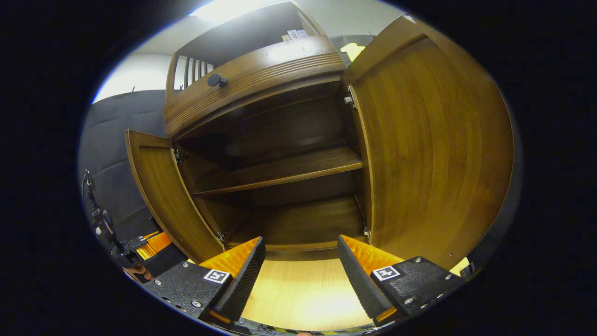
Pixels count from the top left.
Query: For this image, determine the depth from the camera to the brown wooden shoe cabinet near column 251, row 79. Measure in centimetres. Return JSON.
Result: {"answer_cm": 25.1}
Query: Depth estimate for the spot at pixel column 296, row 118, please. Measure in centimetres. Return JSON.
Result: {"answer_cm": 58.0}
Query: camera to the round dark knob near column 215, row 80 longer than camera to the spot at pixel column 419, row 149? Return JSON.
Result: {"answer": true}
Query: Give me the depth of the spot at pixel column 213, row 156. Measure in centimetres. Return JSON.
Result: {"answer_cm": 52.5}
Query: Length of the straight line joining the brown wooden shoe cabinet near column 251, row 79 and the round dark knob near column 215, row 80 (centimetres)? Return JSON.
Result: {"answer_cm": 8.5}
